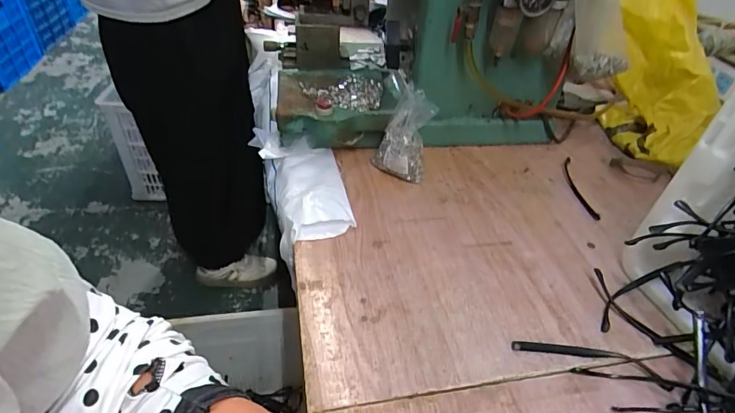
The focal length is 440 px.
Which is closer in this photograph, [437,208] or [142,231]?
[437,208]

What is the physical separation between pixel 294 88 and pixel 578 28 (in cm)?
39.1

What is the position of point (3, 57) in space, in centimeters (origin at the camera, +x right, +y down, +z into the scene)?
(-184.2, -75.5, 223.1)

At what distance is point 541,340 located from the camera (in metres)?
0.421

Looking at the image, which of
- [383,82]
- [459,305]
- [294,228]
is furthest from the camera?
[383,82]

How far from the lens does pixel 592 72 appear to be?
566 millimetres

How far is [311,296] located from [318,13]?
48.2 centimetres

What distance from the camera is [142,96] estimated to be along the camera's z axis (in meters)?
0.941

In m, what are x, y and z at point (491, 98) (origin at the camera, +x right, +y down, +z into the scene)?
(0.183, -0.159, 0.651)

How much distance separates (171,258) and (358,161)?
3.672 ft

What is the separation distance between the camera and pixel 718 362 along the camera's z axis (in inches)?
15.34

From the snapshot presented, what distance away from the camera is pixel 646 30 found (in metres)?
0.667

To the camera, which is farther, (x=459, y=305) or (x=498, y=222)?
(x=498, y=222)

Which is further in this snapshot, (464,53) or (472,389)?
(464,53)

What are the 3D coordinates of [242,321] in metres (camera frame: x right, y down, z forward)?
(-0.265, 0.245, 0.934)

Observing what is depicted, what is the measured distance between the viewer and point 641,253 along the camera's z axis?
48.8 centimetres

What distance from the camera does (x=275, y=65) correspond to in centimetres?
88.1

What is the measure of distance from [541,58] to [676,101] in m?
0.244

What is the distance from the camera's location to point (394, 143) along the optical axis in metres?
0.588

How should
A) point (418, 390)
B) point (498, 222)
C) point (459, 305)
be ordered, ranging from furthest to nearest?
point (498, 222) > point (459, 305) > point (418, 390)

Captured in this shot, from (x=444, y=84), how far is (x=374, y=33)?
52.5 cm

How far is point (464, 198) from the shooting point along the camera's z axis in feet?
1.911

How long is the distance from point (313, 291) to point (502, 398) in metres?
0.201
